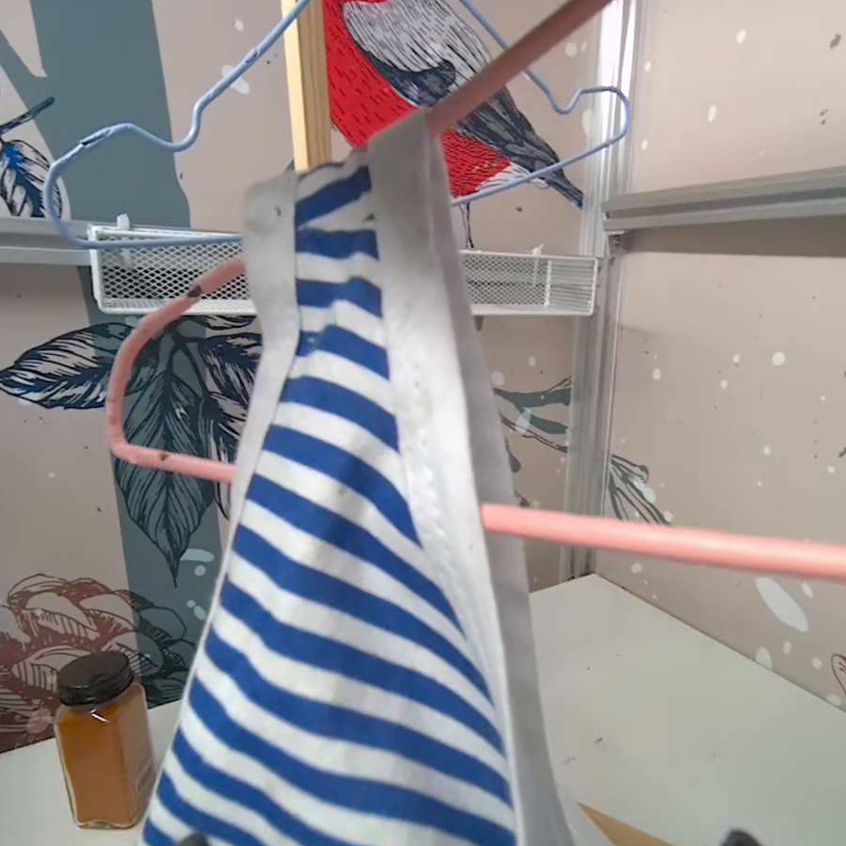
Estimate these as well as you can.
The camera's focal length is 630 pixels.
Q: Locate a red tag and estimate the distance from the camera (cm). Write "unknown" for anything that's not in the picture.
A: unknown
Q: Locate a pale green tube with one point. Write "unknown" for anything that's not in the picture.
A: unknown
